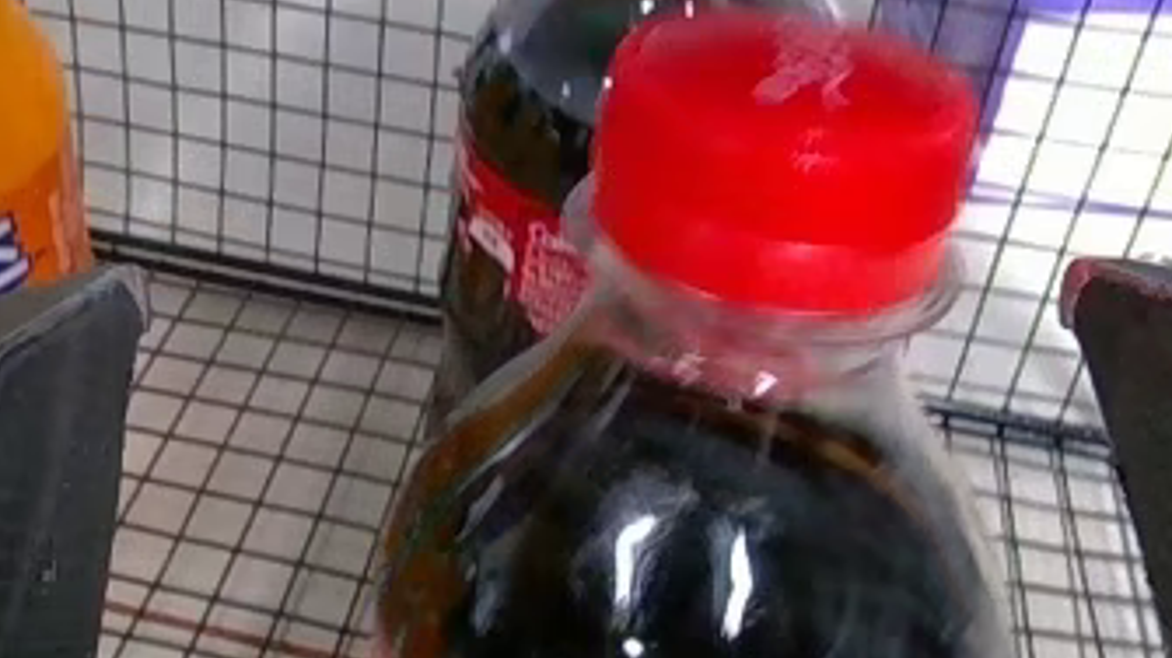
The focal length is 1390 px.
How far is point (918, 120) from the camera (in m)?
0.100
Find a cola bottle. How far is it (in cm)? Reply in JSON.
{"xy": [694, 638], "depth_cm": 11.0}
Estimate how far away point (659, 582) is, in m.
0.111
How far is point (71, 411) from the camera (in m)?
0.086
